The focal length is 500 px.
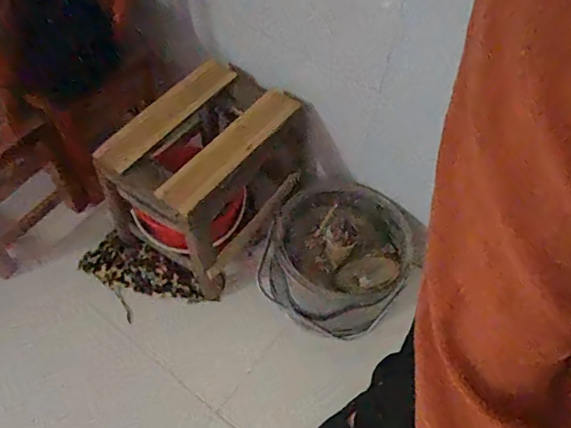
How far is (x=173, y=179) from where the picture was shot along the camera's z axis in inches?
38.61

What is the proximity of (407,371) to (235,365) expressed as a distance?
0.38m

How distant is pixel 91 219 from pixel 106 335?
347mm

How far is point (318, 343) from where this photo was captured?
3.756 ft

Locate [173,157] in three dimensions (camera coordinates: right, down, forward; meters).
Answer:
(-0.248, -0.126, 1.103)

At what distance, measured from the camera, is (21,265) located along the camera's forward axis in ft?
4.03

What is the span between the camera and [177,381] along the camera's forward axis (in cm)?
108.9

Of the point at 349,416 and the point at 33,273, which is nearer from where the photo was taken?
the point at 349,416

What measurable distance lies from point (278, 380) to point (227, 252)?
31.8cm

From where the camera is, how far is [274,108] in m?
1.09

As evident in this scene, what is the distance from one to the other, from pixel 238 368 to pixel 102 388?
301 millimetres

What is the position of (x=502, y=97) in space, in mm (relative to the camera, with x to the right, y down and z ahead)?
(78, -42, 179)

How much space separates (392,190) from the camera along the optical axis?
46.95 inches

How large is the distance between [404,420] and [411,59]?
2.501 ft

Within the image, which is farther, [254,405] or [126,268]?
[126,268]

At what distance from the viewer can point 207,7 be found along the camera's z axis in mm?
1147

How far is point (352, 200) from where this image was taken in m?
1.17

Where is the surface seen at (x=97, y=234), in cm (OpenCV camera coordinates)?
(-49.6, 5.3, 131.1)

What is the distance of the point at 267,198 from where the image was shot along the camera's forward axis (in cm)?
118.5

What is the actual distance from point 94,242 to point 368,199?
0.71 metres
